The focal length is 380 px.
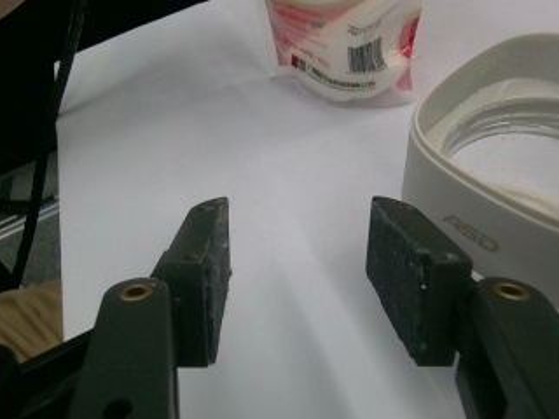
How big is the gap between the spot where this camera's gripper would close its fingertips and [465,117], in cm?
7.7

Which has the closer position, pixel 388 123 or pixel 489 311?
pixel 489 311

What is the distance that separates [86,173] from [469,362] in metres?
0.307

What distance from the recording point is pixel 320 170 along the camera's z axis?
250 millimetres

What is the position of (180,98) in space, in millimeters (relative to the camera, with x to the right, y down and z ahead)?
(-88, -99, 335)

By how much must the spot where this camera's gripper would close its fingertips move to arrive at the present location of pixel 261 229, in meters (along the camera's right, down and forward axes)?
(-0.017, 0.006, 0.119)

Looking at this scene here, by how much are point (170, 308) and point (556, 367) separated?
2.30 inches

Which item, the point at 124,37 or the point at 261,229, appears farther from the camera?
the point at 124,37

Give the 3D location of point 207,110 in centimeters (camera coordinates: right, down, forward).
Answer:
(-6.1, -8.2, 31.5)

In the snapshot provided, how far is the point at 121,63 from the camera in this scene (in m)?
0.396

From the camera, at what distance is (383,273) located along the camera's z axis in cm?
9.5

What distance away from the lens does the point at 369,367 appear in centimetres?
17.2

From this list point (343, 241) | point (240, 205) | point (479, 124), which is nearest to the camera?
point (479, 124)

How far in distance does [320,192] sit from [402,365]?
0.360ft

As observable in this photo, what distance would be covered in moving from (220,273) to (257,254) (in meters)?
0.130

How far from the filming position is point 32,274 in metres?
1.139

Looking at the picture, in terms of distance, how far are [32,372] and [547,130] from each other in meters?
0.171

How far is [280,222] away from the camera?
0.231m

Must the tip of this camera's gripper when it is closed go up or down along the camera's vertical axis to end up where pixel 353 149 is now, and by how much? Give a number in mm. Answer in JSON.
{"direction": "up", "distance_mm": 47}

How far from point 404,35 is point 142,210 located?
20.7 centimetres

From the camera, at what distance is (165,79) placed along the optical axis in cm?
35.9

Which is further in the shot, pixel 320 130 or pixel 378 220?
pixel 320 130

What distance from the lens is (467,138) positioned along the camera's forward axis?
5.67 inches

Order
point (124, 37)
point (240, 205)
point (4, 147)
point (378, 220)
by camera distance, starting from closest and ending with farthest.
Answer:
point (378, 220)
point (240, 205)
point (124, 37)
point (4, 147)

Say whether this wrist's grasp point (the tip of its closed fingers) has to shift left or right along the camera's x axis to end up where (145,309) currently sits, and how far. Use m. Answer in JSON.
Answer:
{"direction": "left", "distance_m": 0.029}

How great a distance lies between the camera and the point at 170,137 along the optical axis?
307 mm

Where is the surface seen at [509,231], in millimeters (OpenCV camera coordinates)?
(59, 6, 99)
